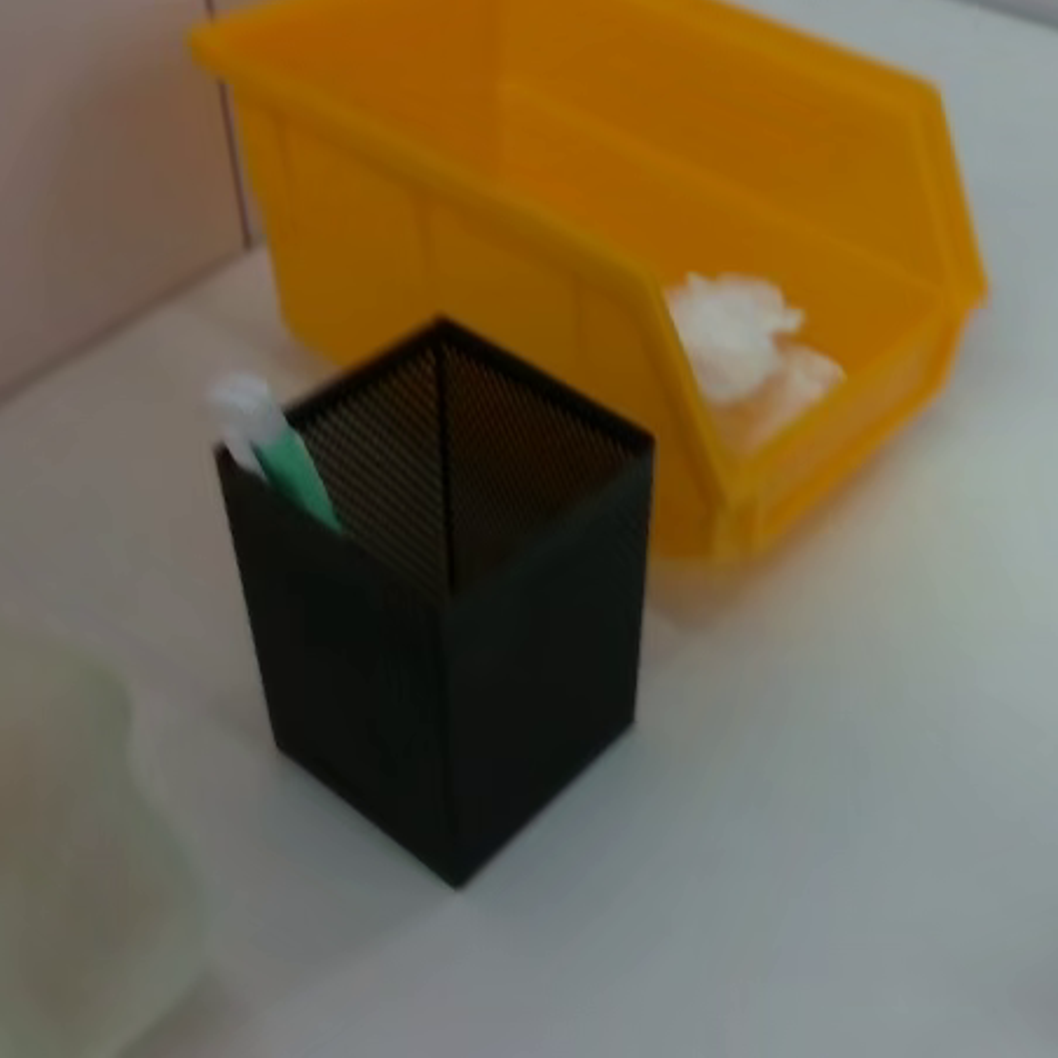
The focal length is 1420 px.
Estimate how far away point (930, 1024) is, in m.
0.34
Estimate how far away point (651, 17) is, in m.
0.48
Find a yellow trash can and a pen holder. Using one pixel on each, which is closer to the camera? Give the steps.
Yellow trash can: at (509, 132), depth ≈ 55.0 cm
Pen holder: at (448, 642), depth ≈ 29.5 cm
Depths: 29.5 < 55.0
Closer: pen holder
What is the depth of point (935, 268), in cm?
45.7
